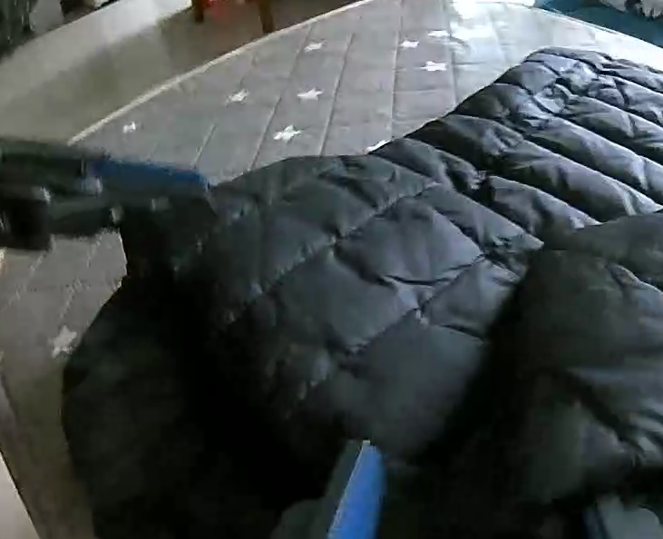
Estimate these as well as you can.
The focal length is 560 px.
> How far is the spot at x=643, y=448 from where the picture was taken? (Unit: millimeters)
112
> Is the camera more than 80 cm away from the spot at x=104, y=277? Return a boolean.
False
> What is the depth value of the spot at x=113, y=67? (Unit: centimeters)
265.6
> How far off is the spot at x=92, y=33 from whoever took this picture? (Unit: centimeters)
328.5
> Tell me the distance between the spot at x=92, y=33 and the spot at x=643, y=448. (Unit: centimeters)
396.6
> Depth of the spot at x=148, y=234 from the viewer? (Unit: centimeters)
23.5
